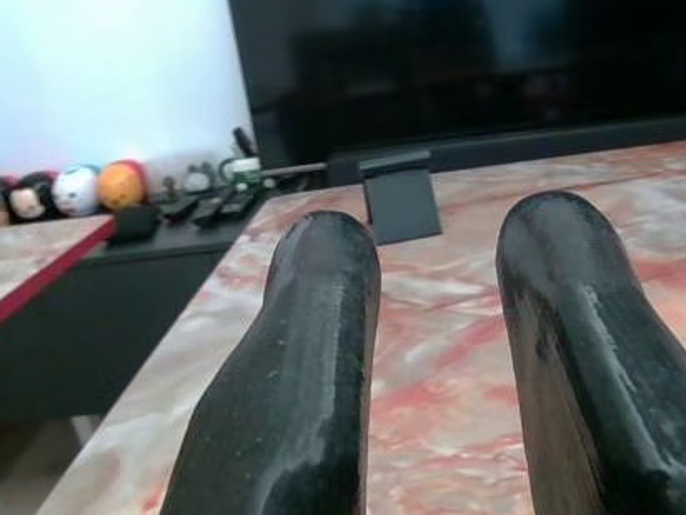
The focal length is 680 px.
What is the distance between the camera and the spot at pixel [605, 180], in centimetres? 73.1 cm.
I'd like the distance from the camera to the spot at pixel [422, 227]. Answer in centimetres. 66.7 cm.
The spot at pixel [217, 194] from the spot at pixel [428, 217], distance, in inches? 39.1 in.
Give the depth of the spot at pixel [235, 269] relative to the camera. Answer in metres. 0.681 m.
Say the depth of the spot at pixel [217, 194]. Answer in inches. 62.2 in.
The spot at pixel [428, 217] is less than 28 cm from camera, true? Nope.
